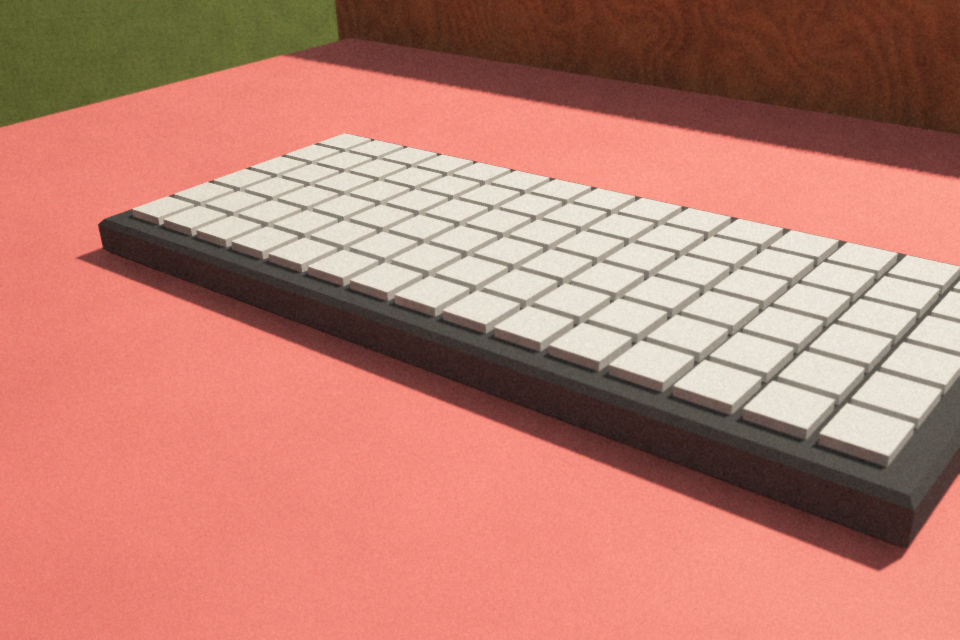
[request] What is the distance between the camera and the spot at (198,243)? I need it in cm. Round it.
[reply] 37 cm
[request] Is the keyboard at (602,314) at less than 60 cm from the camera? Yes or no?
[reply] yes
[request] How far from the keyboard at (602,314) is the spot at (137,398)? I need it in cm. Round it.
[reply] 13 cm
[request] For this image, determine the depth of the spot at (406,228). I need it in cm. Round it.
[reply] 37 cm
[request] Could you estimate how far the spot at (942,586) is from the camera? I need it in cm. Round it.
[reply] 22 cm
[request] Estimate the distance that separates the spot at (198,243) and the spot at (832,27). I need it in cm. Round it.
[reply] 32 cm
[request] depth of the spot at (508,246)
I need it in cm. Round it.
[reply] 35 cm
